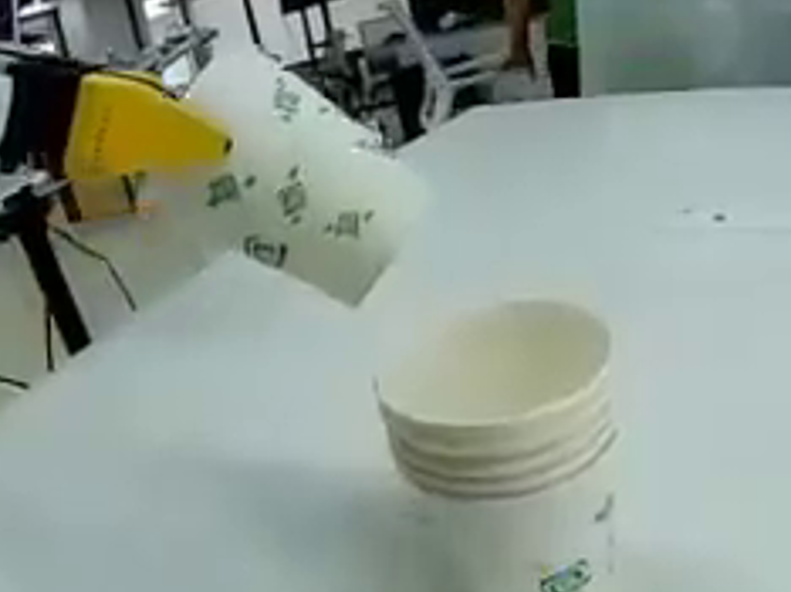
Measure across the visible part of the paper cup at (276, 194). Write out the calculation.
Physical size ≈ 5.5 cm
Edge pixels: (240, 248), (336, 109)
Apparent size = √((336 - 240)² + (248 - 109)²) = 169 px
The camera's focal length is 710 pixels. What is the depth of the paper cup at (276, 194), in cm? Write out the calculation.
Distance from the camera = focal length · physical size / apparent size = 710 · 5.5 / 169 = 23.1 cm
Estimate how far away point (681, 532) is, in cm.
26.8
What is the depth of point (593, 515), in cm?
21.0
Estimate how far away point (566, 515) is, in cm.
20.4
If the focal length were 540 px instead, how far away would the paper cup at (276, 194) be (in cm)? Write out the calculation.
Distance from the camera = focal length · physical size / apparent size = 540 · 5.5 / 169 = 17.6 cm
